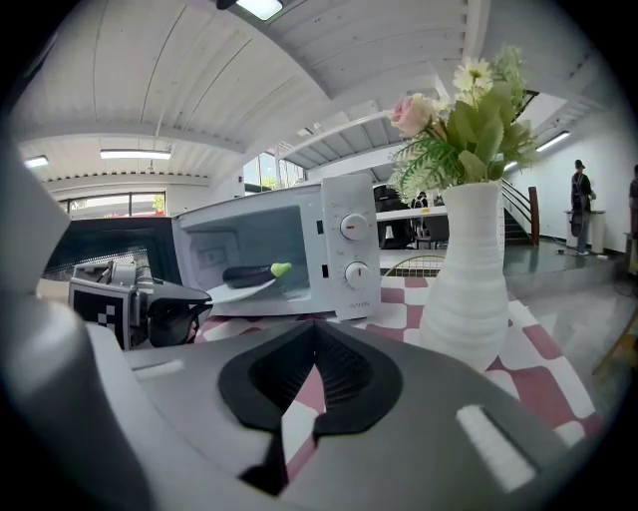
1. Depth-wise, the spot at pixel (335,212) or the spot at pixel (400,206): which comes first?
It looks like the spot at pixel (335,212) is nearer.
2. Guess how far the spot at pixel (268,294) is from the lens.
I'd say 303 millimeters.
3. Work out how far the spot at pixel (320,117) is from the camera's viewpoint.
Close to 1761 millimeters.
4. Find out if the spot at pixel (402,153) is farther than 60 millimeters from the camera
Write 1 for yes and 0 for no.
1
